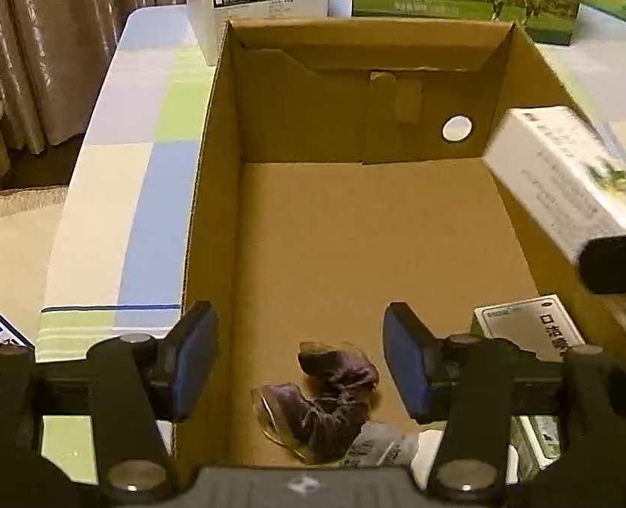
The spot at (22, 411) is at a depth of 7.5 cm.
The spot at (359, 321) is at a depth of 35.8 cm.
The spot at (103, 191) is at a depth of 43.2 cm.
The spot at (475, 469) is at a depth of 6.5 cm.
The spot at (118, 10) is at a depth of 140.8 cm.
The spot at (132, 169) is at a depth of 44.8 cm.
